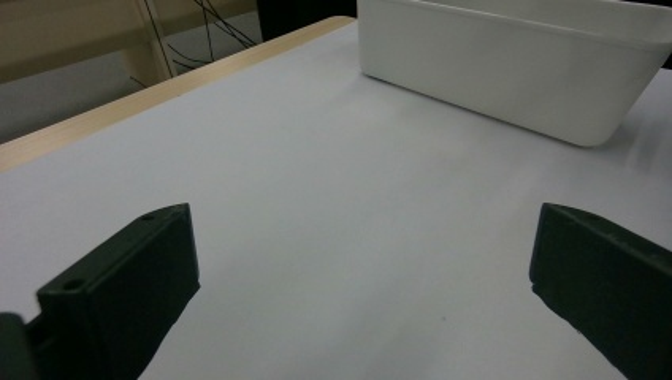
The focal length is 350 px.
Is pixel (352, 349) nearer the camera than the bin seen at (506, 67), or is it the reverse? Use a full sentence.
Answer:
Of the two, pixel (352, 349) and the bin seen at (506, 67), the one nearest the camera is pixel (352, 349).
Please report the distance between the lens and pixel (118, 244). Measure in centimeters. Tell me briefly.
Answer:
Pixel (118, 244) sits 6.8 cm from the camera.
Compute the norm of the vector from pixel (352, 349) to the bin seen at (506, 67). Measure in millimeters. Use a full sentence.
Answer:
Pixel (352, 349) and the bin seen at (506, 67) sit about 273 mm from each other.
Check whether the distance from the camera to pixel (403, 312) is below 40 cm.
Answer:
Yes.
